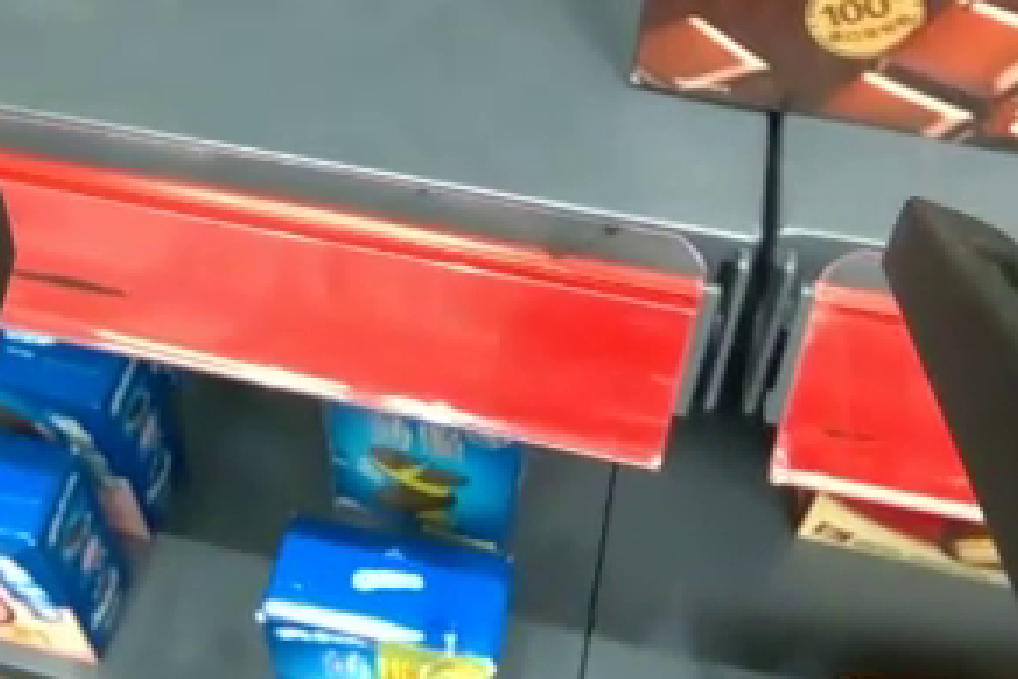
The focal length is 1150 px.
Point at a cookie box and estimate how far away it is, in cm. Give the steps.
Pixel: (386, 603)
Opposite edges: (260, 609), (499, 661)
Span in the image = √((499 - 260)² + (661 - 609)²) = 245 px
Actual span ≈ 10.1 cm
Distance = focal length × actual span / span in the image = 1150 × 10.1 / 245 = 47.4 cm
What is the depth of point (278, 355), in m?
0.242
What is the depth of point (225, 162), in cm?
23.3
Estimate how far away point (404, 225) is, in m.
0.222
